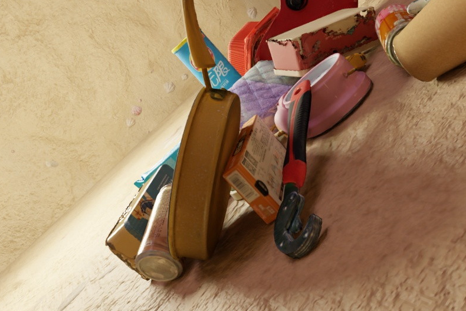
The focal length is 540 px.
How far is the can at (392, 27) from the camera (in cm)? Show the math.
Edges: (404, 5), (391, 62)
True size ≈ 7.4 cm
Size in the image = √((404 − 391)² + (62 − 5)²) = 58 px
Distance = focal length × true size ÷ size in the image = 540 × 7.4 ÷ 58 = 68.9 cm
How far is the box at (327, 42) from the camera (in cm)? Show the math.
Edges: (273, 63), (375, 19)
True size ≈ 17.1 cm
Size in the image = √((375 − 273)² + (63 − 19)²) = 111 px
Distance = focal length × true size ÷ size in the image = 540 × 17.1 ÷ 111 = 83.2 cm
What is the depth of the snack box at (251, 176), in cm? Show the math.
Edges: (258, 115), (258, 215)
True size ≈ 11.7 cm
Size in the image = 215 − 115 = 100 px
Distance = focal length × true size ÷ size in the image = 540 × 11.7 ÷ 100 = 63.2 cm
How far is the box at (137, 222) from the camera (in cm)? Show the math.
Edges: (166, 164), (128, 266)
True size ≈ 15.8 cm
Size in the image = √((166 − 128)² + (266 − 164)²) = 109 px
Distance = focal length × true size ÷ size in the image = 540 × 15.8 ÷ 109 = 78.3 cm
